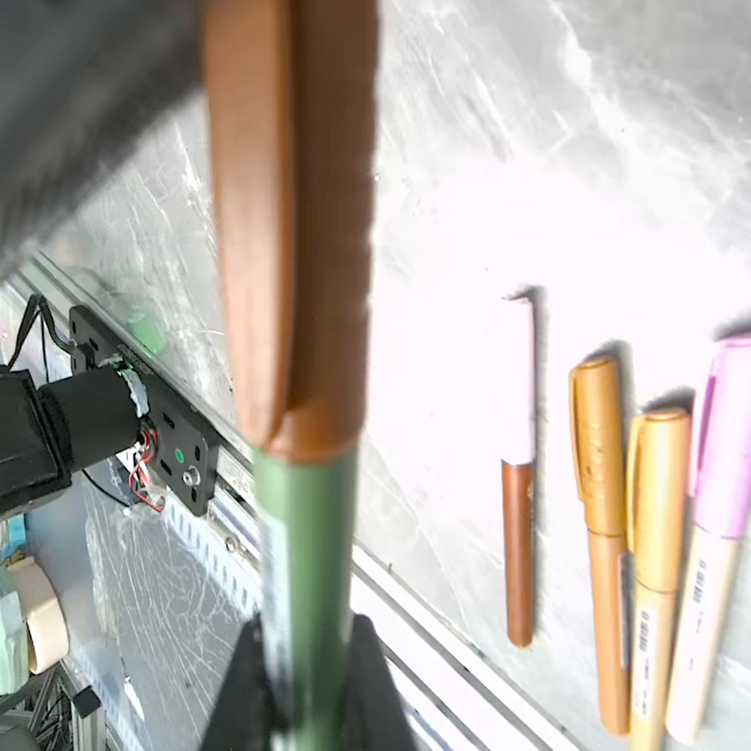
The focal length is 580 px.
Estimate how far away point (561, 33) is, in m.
0.18
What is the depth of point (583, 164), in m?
0.19
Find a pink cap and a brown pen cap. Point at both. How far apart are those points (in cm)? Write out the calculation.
Pink cap: pixel (729, 433), depth ≈ 16.4 cm
Brown pen cap: pixel (598, 401), depth ≈ 18.9 cm
Offset across the image ≈ 2.5 cm
Depth offset = 18.9 - 16.4 = 2.5 cm
Total distance = √(offset across the image² + depth offset²) = √(2.5² + 2.5²) = 3.5 cm
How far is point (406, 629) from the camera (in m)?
0.29
